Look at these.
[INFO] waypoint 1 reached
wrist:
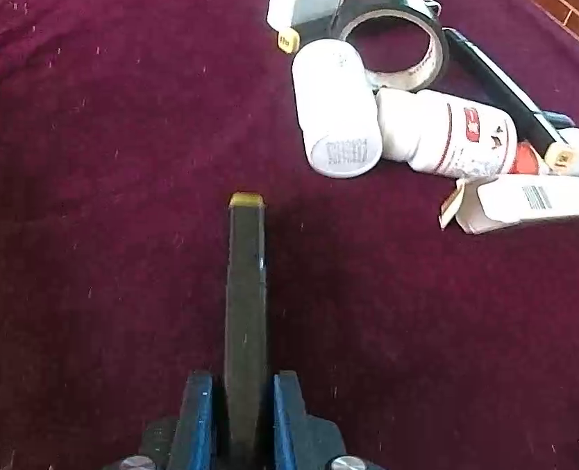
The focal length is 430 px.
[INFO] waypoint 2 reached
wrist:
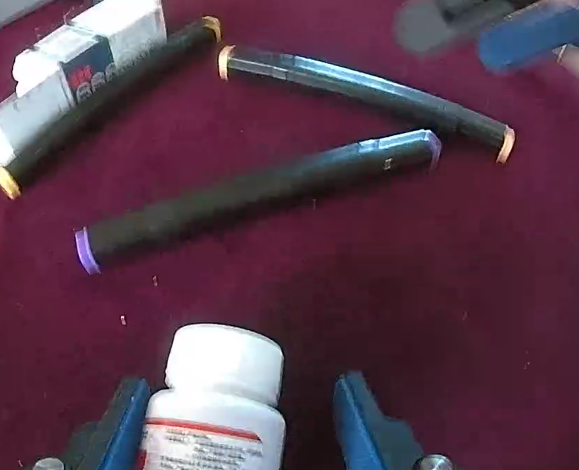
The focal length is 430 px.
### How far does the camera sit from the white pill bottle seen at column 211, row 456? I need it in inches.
3.3

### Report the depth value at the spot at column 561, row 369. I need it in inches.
4.5

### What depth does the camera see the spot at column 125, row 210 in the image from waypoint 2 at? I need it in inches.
5.5

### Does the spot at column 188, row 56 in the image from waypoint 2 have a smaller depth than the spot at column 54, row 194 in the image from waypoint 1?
no

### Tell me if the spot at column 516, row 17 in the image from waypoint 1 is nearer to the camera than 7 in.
no

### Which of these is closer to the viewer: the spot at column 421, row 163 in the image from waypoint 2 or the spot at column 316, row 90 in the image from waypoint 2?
spot at column 421, row 163 in the image from waypoint 2

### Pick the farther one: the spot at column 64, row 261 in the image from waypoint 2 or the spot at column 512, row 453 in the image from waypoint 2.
spot at column 64, row 261 in the image from waypoint 2

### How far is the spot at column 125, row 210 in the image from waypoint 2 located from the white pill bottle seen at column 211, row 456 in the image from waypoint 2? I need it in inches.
3.5

